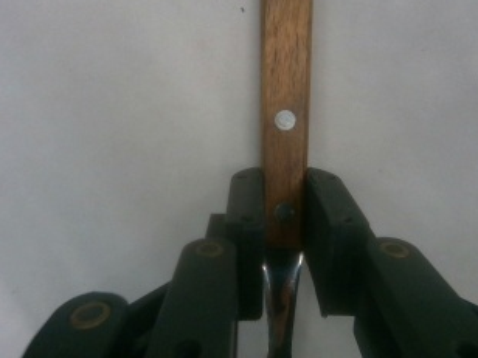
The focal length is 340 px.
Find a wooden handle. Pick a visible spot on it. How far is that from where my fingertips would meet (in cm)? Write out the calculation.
Where the fingertips would meet: pixel (279, 191), depth ≈ 11.2 cm
Wooden handle: pixel (286, 209), depth ≈ 8.7 cm
Forward = object depth − fingertip depth = 8.7 − 11.2 = -2.5 cm
Right of the fingertips ≈ 0.0 cm
Down from the fingertips ≈ 0.3 cm
Straight-line distance = √(forward² + right² + down²) = √((-2.5)² + 0.0² + 0.3²) = 2.5 cm
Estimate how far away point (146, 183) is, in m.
0.111
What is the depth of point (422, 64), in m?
0.109
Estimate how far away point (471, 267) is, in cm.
11.2
